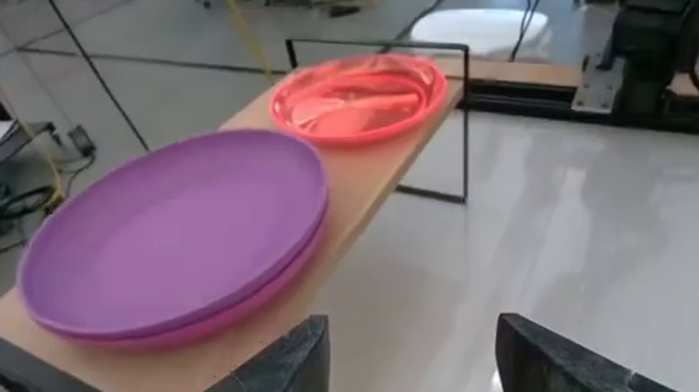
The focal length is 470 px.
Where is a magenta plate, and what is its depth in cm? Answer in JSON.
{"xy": [194, 223], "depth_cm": 33.1}
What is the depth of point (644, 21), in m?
0.538
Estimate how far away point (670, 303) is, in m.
0.419
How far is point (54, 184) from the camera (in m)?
2.450
